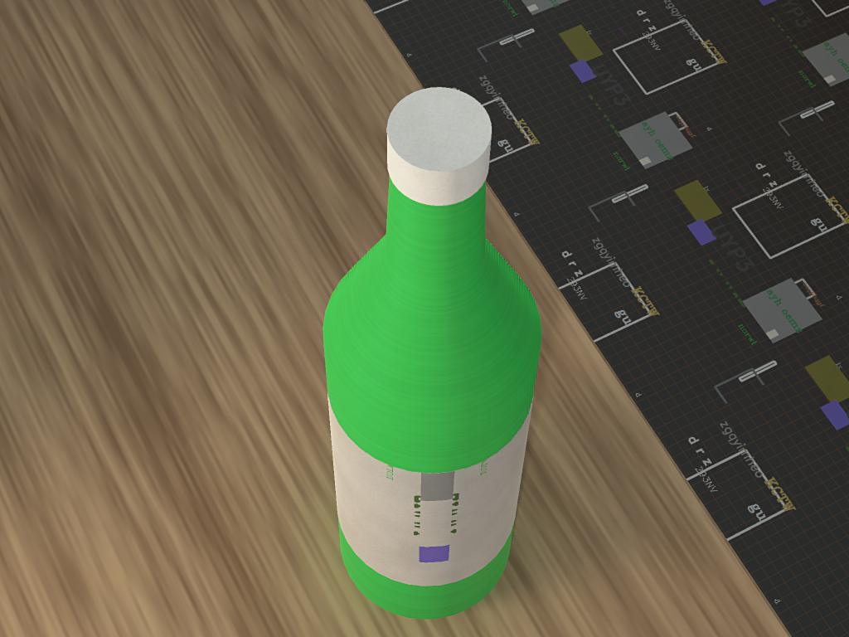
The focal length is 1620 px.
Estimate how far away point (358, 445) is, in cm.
57.9
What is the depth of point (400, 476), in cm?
58.1
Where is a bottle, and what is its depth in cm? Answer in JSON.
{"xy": [430, 375], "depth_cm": 53.0}
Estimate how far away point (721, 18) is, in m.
1.898
